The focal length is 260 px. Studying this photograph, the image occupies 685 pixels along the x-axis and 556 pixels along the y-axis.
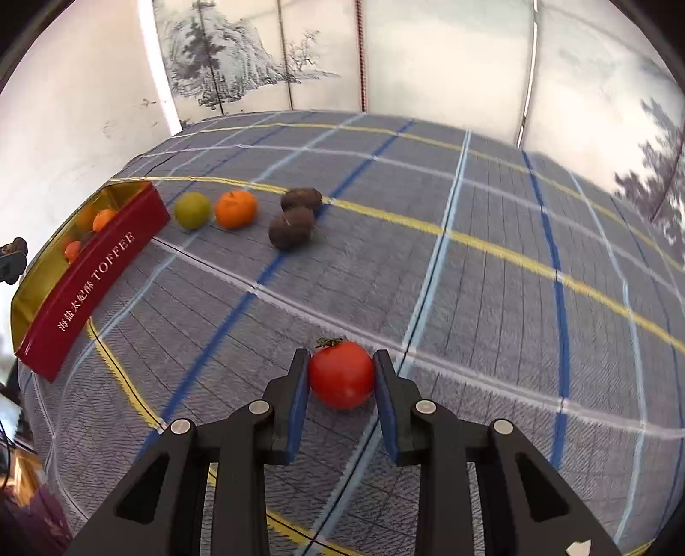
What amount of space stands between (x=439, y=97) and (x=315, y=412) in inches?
32.13

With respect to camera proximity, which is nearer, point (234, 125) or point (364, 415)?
point (364, 415)

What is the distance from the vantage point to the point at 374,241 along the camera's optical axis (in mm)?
191

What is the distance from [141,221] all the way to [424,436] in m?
0.287

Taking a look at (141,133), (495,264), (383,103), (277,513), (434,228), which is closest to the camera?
(277,513)

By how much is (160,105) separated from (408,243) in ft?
6.661

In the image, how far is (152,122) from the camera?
46.01 inches

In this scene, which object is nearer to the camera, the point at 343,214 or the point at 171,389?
the point at 171,389

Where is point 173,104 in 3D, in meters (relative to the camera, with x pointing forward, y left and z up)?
(1.168, 1.128, 1.258)

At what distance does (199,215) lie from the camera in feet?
0.676

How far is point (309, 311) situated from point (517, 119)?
30.71 inches

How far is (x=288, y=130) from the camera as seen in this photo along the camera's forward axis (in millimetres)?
388

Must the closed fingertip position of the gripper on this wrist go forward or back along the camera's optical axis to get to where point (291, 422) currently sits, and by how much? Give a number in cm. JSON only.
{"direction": "back", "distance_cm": 5.8}

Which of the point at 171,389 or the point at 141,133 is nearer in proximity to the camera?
the point at 171,389

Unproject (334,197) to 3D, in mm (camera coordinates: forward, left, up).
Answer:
(231, 6, 85)

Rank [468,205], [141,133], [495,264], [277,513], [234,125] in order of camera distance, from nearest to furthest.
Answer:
1. [277,513]
2. [495,264]
3. [468,205]
4. [234,125]
5. [141,133]

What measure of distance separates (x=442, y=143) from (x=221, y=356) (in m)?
0.379

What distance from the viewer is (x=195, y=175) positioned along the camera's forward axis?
30.9 centimetres

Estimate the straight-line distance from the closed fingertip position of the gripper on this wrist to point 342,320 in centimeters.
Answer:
2.8

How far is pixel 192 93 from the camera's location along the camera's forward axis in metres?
1.067

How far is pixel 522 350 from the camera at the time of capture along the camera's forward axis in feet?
0.418

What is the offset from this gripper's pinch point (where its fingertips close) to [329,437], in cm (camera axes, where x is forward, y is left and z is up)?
(-1.9, 0.7, -3.3)

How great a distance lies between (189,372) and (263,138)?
1.268 ft

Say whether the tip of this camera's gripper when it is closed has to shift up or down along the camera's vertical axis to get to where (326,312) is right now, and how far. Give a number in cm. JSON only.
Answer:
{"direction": "up", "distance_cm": 2.4}

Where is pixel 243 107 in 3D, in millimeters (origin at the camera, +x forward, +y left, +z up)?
(1065, 510, 960)

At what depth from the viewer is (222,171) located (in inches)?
11.79

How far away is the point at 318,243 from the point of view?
193mm
